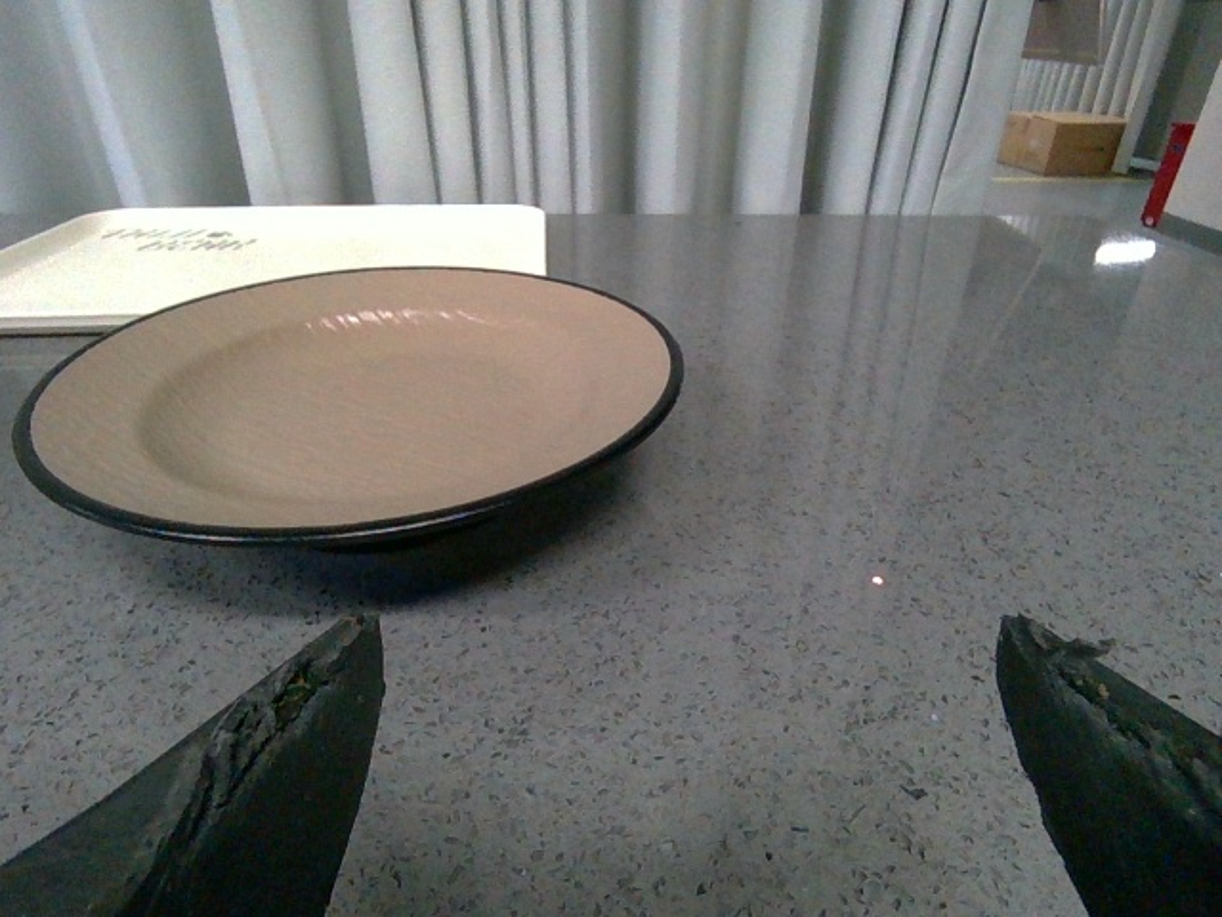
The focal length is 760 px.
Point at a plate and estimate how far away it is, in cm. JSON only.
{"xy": [384, 402], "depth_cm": 31.2}
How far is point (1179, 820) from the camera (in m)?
0.07
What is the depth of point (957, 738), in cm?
19.3
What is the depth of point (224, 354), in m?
0.31
